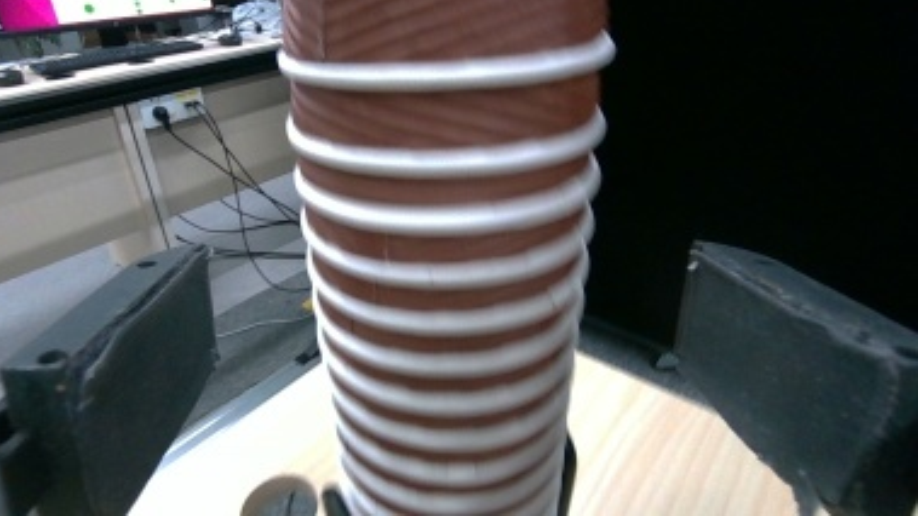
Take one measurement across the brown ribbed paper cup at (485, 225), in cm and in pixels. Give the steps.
Physical span ≈ 7.6 cm
Opposite edges: (303, 225), (592, 225)
Span in the image = 592 - 303 = 289 px
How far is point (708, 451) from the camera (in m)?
0.348
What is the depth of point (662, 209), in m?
0.528
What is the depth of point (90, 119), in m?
1.239
